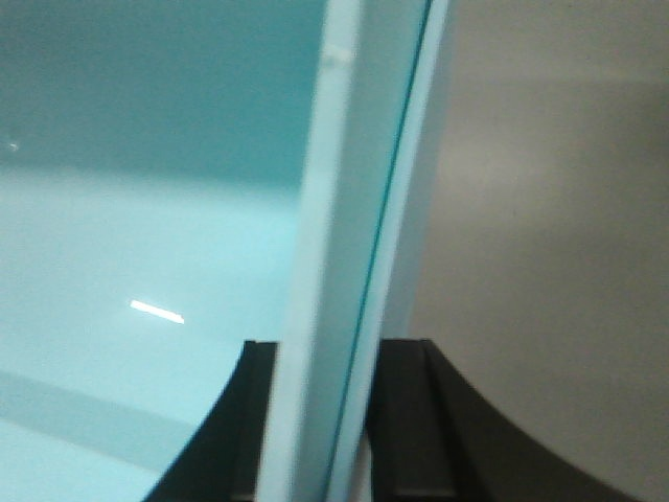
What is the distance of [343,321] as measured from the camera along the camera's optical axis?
0.088 meters

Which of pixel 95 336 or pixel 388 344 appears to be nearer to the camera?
pixel 388 344

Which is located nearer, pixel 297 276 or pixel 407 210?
pixel 297 276

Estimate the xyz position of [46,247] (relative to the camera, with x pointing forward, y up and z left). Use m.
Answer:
(0.216, -0.006, 0.119)

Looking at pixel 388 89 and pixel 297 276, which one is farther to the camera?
pixel 388 89

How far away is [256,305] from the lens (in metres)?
0.215

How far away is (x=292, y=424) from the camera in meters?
0.071

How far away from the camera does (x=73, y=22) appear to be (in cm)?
20.8

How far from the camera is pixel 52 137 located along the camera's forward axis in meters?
0.213

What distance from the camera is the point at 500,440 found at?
0.075 meters

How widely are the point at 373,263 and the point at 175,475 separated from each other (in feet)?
0.175

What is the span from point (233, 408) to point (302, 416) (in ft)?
0.061

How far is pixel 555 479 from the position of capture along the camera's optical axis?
6.6cm

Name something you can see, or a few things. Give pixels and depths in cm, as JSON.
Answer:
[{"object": "bin", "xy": [106, 263], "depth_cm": 21.2}]

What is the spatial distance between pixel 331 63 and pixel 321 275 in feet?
0.094

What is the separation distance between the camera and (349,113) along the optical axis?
72 mm

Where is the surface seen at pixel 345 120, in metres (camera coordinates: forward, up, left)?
(0.070, 0.015, -0.002)
